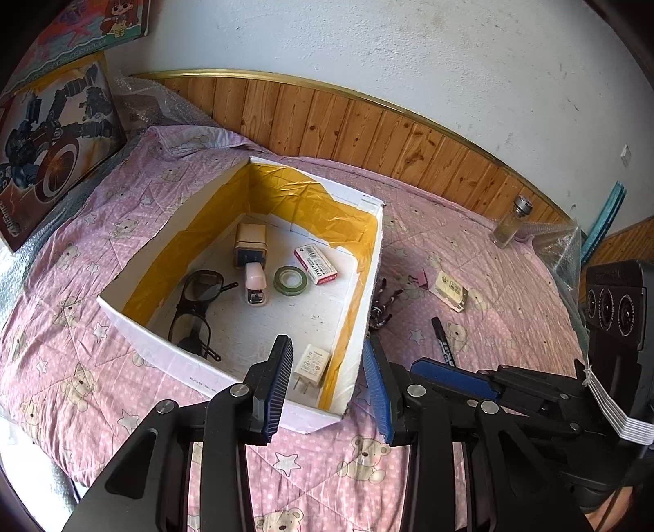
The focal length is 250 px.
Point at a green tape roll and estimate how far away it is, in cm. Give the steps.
Pixel: (290, 280)
Opposite edges: (273, 281), (308, 281)
Apparent size = 308 - 273 = 35 px
Physical size ≈ 5.0 cm
Depth = focal length · physical size / apparent size = 250 · 5.0 / 35 = 35.7 cm
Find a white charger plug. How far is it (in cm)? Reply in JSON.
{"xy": [312, 364], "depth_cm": 27.4}
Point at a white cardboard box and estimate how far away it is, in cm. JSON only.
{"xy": [171, 354], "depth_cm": 15.7}
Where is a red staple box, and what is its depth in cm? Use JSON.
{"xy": [315, 264], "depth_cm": 38.5}
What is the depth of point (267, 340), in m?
0.301
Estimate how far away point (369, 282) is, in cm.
24.8
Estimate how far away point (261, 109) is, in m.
0.549
